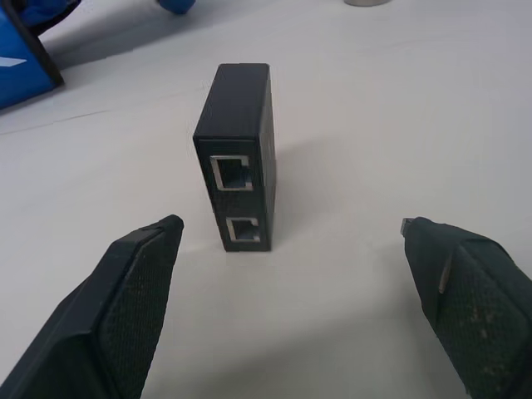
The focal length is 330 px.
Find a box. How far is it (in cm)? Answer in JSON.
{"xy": [241, 150], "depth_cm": 9.2}
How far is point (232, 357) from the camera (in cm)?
9.0
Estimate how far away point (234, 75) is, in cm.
11.5
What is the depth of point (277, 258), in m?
0.118
